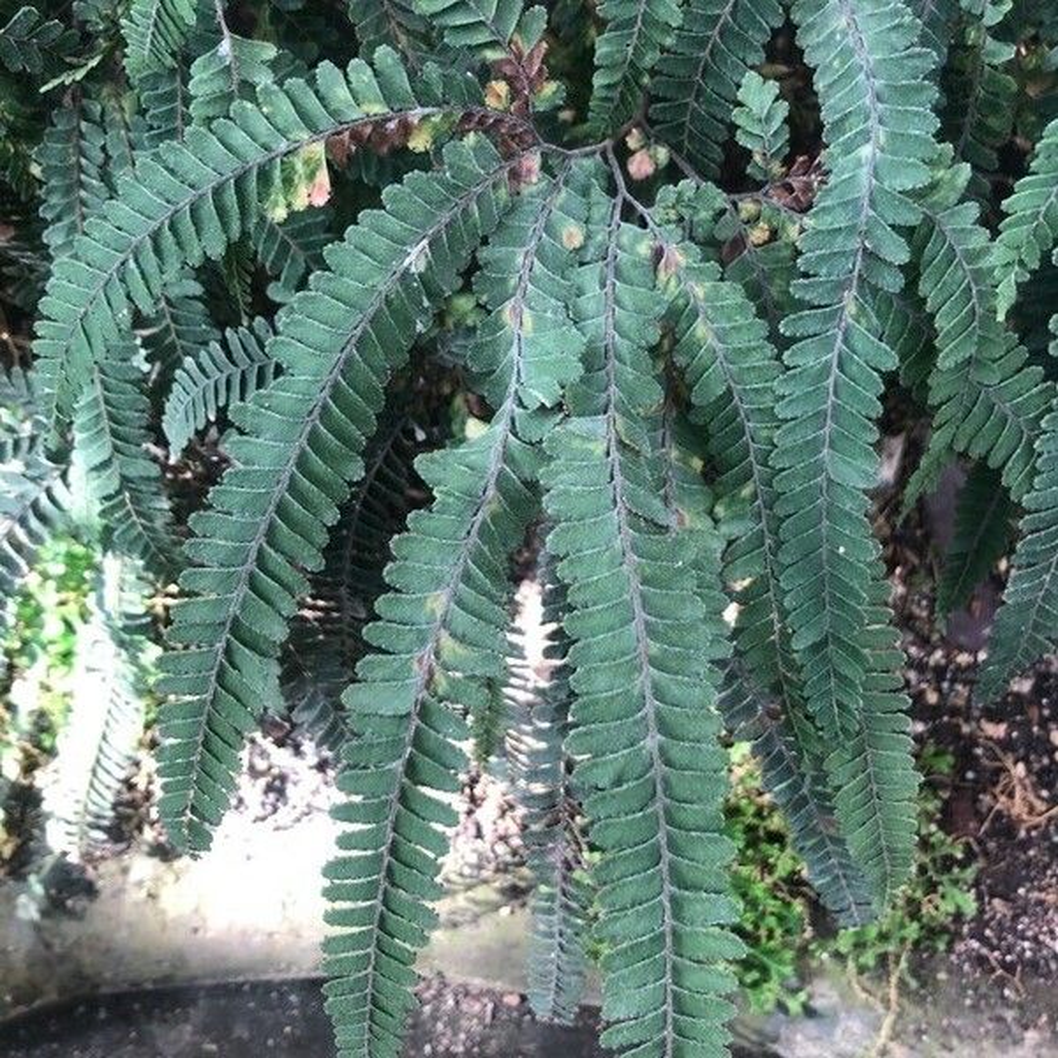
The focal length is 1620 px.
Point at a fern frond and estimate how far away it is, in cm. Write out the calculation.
Position in the image: (642, 681)
Endpoints: (607, 208), (670, 1055)
Size in the image = sqrt((670 - 607)^2 + (1055 - 208)^2) = 849 px
Real size: about 22.5 cm
Distance from the camera = focal length * real size / size in the image = 1620 * 22.5 / 849 = 42.9 cm
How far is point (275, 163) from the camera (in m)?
0.49
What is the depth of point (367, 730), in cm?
44.1
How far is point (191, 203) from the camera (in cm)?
48.1
